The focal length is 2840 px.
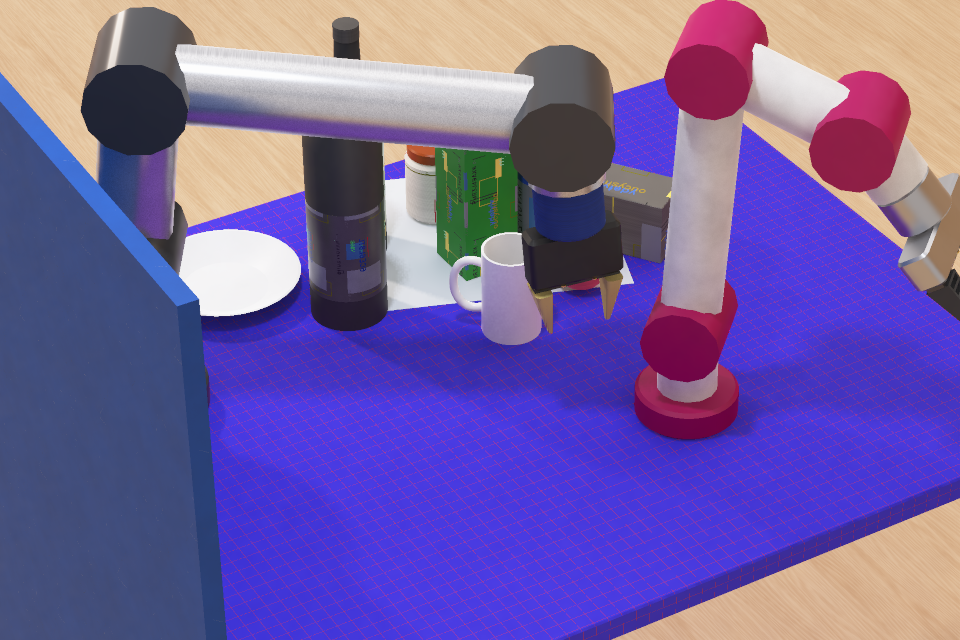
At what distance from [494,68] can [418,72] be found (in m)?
2.320

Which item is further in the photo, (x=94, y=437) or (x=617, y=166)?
(x=617, y=166)

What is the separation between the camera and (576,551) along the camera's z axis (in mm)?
2893

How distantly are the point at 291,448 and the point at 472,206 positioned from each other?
0.383m

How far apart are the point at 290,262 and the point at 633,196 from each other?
404mm

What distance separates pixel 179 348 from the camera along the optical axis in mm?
2339

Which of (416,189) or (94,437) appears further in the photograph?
(416,189)

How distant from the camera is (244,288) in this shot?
3273mm

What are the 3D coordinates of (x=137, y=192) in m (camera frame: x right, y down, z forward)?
(-0.349, -0.130, 2.895)

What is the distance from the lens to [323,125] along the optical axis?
285.2 centimetres

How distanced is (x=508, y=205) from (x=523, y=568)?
0.545 metres

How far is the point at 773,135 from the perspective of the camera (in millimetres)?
4971

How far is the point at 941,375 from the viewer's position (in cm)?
313.1

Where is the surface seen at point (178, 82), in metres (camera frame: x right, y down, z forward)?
(-0.298, -0.235, 2.807)

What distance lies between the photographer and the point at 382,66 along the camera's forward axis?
2.861m

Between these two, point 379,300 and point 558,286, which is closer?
point 558,286

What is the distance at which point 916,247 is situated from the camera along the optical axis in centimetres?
281.5

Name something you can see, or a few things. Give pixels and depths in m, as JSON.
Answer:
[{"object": "mug", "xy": [501, 291], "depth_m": 3.145}, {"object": "plate", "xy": [238, 270], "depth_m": 3.303}]
